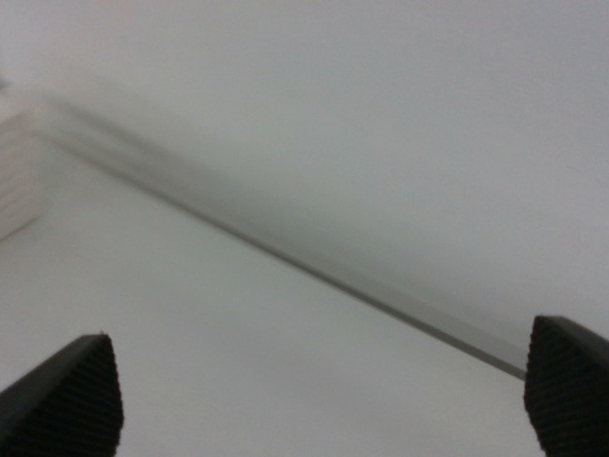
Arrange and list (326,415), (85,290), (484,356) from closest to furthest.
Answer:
(326,415)
(85,290)
(484,356)

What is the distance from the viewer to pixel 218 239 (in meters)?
0.652

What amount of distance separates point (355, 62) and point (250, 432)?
33.4 centimetres

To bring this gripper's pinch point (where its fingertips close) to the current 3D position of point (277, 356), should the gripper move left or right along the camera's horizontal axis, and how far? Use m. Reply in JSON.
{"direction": "left", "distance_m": 0.032}

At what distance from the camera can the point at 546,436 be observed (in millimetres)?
112

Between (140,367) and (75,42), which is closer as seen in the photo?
(140,367)

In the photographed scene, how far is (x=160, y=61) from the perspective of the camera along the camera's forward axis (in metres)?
0.631

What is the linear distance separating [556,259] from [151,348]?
0.374 metres

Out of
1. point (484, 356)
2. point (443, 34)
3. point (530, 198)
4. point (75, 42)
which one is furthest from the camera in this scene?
point (75, 42)

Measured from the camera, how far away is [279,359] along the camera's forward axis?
555mm

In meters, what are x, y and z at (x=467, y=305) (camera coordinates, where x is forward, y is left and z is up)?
(0.592, -0.167, -0.079)

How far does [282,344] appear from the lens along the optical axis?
1.863 feet

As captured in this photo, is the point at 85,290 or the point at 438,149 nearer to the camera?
the point at 438,149

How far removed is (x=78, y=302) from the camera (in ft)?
1.841

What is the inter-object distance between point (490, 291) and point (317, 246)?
0.198 meters

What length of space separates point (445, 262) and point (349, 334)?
0.400 feet

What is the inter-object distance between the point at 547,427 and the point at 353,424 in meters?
0.428

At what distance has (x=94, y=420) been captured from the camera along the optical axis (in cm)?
10.7

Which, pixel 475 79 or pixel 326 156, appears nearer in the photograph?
pixel 475 79

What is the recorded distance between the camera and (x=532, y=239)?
0.507 m

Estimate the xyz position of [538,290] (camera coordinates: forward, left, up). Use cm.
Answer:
(53.4, -21.5, -5.7)

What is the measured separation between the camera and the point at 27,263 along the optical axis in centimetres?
58.8

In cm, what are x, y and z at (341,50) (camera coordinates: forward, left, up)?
(50.4, -3.3, 15.6)

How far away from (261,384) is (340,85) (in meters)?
0.284

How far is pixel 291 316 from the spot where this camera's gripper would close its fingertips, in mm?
479

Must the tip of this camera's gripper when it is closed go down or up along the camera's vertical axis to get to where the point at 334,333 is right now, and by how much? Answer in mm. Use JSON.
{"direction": "down", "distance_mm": 75}

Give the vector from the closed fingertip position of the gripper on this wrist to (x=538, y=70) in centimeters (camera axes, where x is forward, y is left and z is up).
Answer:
(31.0, -16.8, 14.9)
